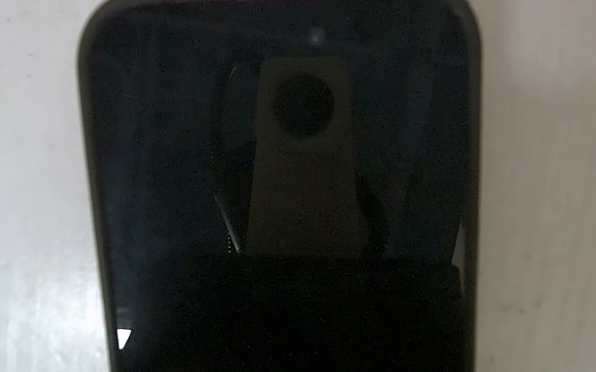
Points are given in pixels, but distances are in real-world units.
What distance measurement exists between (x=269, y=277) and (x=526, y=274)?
6.0cm

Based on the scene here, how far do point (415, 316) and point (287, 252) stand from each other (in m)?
0.03

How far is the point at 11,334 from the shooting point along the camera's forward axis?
10.9 cm

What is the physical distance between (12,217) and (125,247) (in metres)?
0.04

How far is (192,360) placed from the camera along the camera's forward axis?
87mm

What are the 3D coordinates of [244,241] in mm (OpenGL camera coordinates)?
(-11, -10, -84)

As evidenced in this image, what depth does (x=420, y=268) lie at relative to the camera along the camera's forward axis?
0.274 feet

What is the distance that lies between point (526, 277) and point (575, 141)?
0.03 m

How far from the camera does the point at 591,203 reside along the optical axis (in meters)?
0.10

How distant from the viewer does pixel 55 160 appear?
99mm

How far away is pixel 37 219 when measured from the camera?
102 millimetres

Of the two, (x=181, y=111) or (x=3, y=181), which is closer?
(x=181, y=111)

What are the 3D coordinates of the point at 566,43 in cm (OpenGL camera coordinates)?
(5.6, 2.8, -8.9)

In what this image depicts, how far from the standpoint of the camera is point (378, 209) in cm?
8.2

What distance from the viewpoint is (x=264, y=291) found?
0.278 ft

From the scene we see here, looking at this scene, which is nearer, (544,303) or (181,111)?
(181,111)
